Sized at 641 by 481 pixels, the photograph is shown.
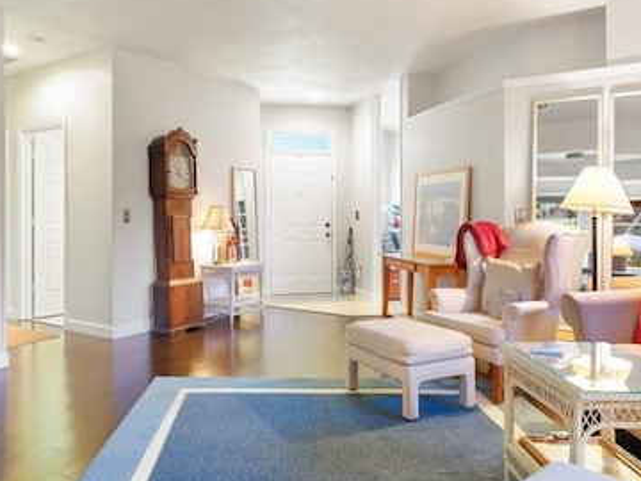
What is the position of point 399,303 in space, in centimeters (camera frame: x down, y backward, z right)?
(72, -632, 89)

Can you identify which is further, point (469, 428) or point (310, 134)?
point (310, 134)

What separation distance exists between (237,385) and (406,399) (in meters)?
1.10

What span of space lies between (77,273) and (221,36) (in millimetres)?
2516

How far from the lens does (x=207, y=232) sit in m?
5.49

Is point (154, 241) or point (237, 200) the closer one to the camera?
point (154, 241)

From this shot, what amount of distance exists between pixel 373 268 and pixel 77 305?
3.53 meters

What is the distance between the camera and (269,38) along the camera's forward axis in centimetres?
429

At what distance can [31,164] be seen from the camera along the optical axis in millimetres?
5228

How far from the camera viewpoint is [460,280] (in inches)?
165

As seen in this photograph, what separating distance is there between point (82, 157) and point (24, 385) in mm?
2183

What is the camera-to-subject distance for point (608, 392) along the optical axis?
1842 millimetres

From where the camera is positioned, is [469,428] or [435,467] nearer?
[435,467]

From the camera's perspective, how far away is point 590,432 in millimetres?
1827

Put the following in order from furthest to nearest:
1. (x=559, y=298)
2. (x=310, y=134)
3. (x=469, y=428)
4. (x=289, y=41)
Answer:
(x=310, y=134), (x=289, y=41), (x=559, y=298), (x=469, y=428)

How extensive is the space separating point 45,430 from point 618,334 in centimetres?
302

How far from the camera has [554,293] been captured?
11.0 ft

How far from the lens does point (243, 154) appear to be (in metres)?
6.01

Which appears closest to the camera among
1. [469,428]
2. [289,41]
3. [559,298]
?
[469,428]

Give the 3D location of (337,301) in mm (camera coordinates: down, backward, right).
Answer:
(746, -6675, 184)

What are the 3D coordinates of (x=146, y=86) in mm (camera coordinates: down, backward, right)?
(-1437, -4761, -1624)

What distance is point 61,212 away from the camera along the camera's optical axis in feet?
17.5

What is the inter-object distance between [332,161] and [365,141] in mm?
609
